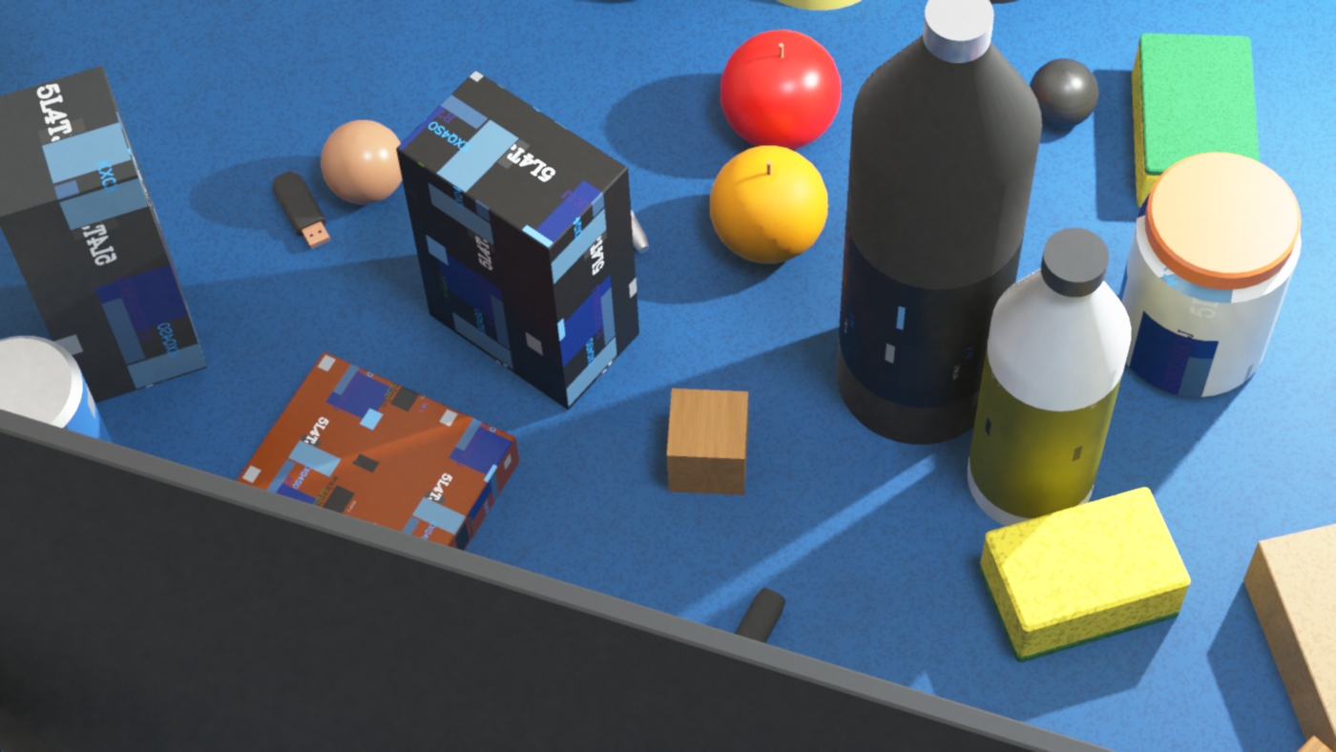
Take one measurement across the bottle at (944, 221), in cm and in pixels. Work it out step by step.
Real size ≈ 8.5 cm
Edge pixels: (845, 215), (1024, 227)
Size in pixels = √((1024 − 845)² + (227 − 215)²) = 179 px
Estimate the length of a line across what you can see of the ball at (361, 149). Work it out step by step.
Real size ≈ 4.6 cm
Edge pixels: (361, 120), (361, 203)
Size in pixels = 203 − 120 = 83 px
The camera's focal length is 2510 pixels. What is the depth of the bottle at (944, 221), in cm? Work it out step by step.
Depth = focal length × real size / size in pixels = 2510 × 8.5 / 179 = 119.2 cm
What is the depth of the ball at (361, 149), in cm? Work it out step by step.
Depth = focal length × real size / size in pixels = 2510 × 4.6 / 83 = 139.1 cm
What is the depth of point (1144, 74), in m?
1.420
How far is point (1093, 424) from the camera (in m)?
1.230
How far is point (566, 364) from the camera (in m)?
1.324
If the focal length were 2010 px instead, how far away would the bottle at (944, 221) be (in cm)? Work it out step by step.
Depth = focal length × real size / size in pixels = 2010 × 8.5 / 179 = 95.4 cm
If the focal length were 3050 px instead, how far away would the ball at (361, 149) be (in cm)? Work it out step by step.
Depth = focal length × real size / size in pixels = 3050 × 4.6 / 83 = 169.0 cm
